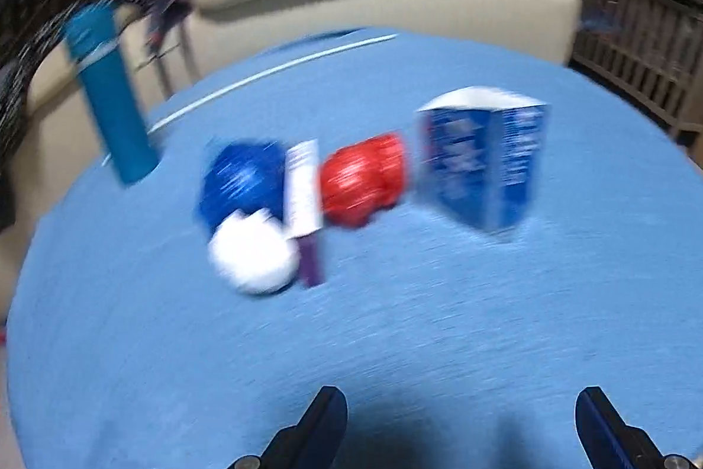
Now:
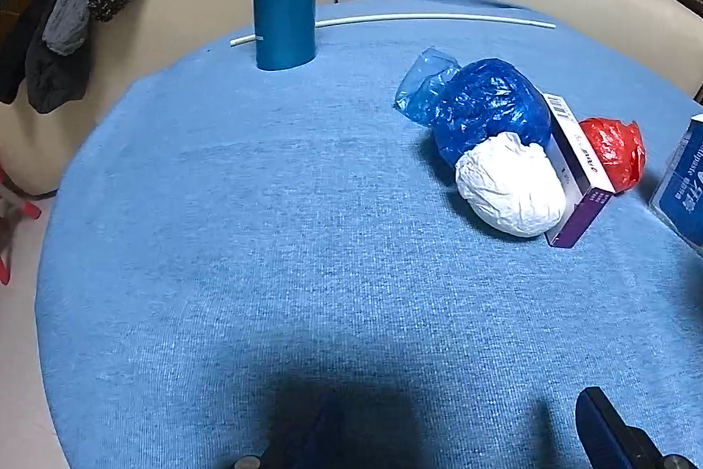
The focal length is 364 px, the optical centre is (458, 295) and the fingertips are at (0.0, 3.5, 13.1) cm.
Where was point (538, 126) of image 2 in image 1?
[258, 194]
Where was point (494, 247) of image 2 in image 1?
[255, 306]
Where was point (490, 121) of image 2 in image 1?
[226, 204]
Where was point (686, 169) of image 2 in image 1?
[429, 161]
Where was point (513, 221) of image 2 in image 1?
[253, 283]
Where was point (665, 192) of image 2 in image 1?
[425, 190]
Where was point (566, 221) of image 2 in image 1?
[298, 266]
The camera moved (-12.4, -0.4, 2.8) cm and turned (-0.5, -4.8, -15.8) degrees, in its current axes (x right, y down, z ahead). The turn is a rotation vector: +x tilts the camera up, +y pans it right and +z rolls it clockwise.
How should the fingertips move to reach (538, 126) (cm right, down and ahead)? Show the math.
In image 1: (258, 194)
Lens distortion: too large to triangulate
Estimated depth ~ 17.0 cm
Right of the camera ~ 4.1 cm
Down from the camera ~ -8.7 cm
Offset = (right, down, depth) - fingertips = (4.1, -8.7, 17.0) - (0.0, 3.5, 13.1) = (4.1, -12.2, 3.9) cm
Between the fingers? no
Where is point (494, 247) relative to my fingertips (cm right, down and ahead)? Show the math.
In image 1: (255, 306)
Lens distortion: too large to triangulate
Estimated depth ~ 18.5 cm
Right of the camera = (x - centre x) * depth / focal length = (494 - 458) * 18.5 / 364 = 1.8 cm
Down from the camera = (y - centre y) * depth / focal length = (247 - 295) * 18.5 / 364 = -2.4 cm
Offset = (right, down, depth) - fingertips = (1.8, -2.4, 18.5) - (0.0, 3.5, 13.1) = (1.8, -5.9, 5.4) cm
Between the fingers? no
